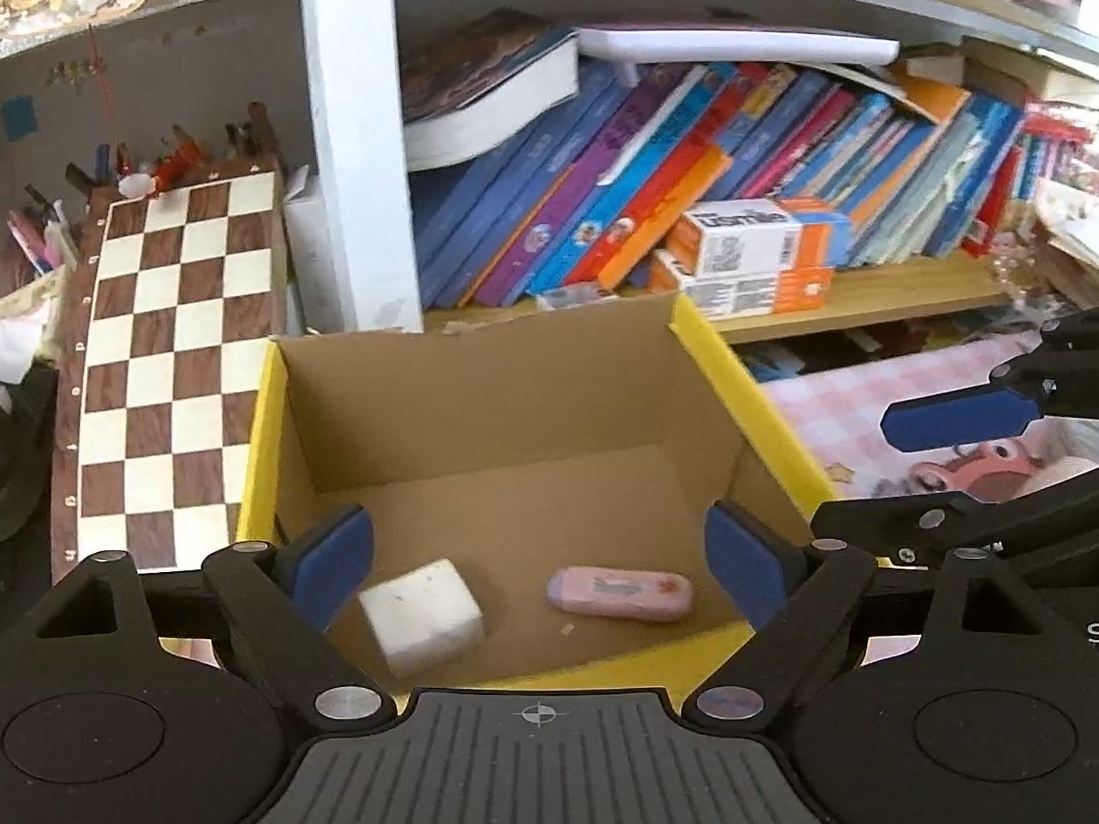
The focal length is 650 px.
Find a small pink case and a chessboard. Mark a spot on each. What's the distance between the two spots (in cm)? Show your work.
Small pink case: pixel (619, 593), depth: about 32.0 cm
Chessboard: pixel (174, 364), depth: about 33.3 cm
Difference across the image: about 27.7 cm
Depth difference = 33.3 - 32.0 = 1.3 cm
Distance = sqrt(difference across the image^2 + depth difference^2) = sqrt(27.7^2 + 1.3^2) = 27.7 cm
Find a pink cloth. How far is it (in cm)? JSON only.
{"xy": [837, 399], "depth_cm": 48.3}
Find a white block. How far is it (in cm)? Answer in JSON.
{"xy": [423, 613], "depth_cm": 29.7}
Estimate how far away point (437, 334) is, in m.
0.353
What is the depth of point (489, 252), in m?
0.482
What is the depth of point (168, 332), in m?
0.341
